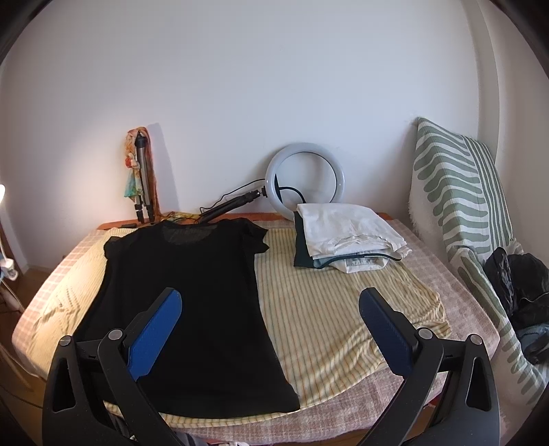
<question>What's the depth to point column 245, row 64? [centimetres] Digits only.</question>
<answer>46.4</answer>
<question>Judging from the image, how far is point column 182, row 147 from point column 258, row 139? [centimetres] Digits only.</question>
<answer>23.7</answer>
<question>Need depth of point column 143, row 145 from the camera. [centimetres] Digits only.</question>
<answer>50.5</answer>
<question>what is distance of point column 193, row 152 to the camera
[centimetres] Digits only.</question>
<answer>57.8</answer>
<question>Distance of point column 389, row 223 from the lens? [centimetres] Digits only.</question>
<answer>62.7</answer>
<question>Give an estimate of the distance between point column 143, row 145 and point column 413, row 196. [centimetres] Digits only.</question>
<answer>90.3</answer>
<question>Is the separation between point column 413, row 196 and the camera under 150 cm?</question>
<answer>yep</answer>
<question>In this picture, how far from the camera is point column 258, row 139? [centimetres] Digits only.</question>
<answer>58.1</answer>
